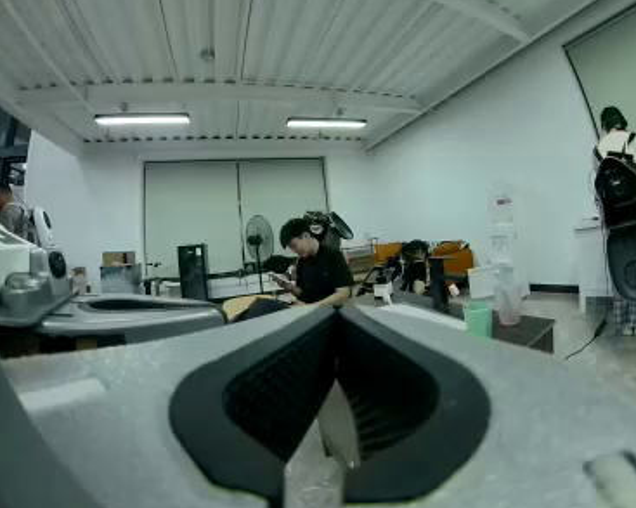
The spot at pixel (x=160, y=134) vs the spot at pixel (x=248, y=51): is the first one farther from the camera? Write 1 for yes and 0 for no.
1
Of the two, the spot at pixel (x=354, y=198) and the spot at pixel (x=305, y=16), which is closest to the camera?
The spot at pixel (x=305, y=16)
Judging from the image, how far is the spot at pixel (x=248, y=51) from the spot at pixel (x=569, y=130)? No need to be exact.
3.4 m
